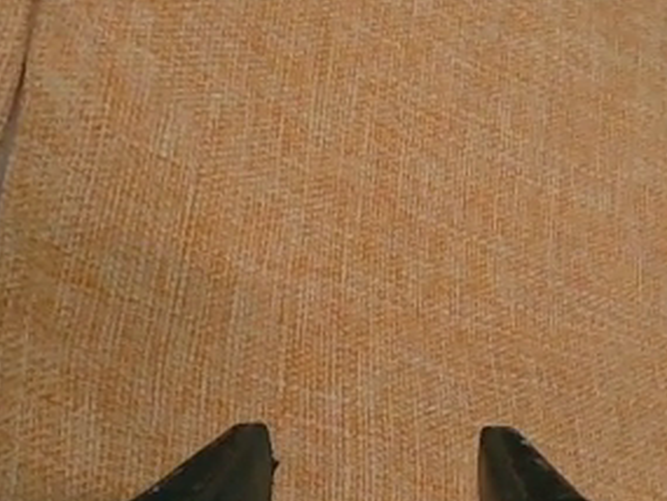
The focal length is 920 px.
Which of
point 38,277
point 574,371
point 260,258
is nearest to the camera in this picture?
point 38,277

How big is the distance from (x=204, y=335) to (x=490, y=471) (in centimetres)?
9.1

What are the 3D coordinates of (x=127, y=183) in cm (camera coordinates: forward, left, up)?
(20.9, 4.5, 1.4)

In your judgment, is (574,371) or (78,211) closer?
(78,211)

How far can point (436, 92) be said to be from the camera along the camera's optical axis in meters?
0.26

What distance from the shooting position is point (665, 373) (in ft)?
0.84

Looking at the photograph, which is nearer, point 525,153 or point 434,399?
point 434,399

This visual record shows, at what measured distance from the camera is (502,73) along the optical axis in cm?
26.8

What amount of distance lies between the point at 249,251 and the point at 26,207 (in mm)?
50

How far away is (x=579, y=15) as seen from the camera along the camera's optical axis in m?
0.29

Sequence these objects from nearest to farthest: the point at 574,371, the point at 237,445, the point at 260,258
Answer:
the point at 237,445 < the point at 260,258 < the point at 574,371

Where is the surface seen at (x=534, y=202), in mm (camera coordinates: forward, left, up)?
(259, -58, 13)

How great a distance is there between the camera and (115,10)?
0.22m

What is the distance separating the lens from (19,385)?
18.2cm

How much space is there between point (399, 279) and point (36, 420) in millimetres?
94

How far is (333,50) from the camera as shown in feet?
0.81

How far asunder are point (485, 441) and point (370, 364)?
80 millimetres

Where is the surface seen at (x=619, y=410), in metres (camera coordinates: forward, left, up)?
(0.245, -0.079, -0.044)

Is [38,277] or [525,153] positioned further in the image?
[525,153]

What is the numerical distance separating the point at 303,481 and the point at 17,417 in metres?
0.06

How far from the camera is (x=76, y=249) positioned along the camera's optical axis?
199 millimetres

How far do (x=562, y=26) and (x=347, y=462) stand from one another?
15.4 centimetres

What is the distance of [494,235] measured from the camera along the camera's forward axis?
0.823 feet
